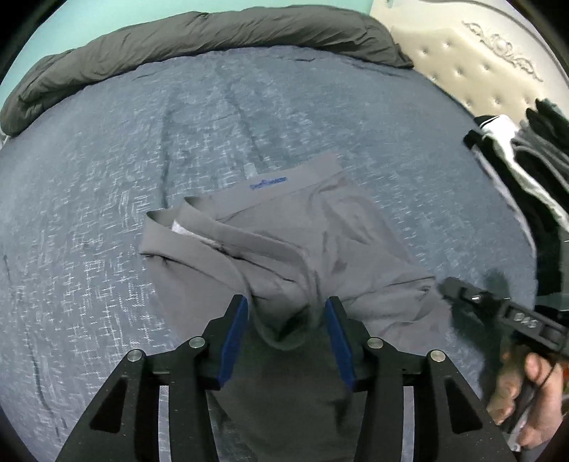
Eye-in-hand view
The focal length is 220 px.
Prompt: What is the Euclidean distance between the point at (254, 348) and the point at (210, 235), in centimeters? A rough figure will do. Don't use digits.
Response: Nine centimetres.

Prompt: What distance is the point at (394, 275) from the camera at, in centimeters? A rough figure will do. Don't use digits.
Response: Seventeen centimetres.

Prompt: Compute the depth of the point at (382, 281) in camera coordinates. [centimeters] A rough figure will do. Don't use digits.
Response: Seventeen centimetres.

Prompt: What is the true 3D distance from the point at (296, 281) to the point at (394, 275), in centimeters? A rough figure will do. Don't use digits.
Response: Nine centimetres.

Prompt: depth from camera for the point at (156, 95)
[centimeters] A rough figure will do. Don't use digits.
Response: Thirty centimetres.

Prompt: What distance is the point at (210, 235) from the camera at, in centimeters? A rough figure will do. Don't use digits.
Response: Sixteen centimetres.

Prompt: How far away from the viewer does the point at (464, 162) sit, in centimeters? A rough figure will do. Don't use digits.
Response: Thirty-three centimetres.

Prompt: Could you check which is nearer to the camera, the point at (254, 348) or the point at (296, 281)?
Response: The point at (254, 348).

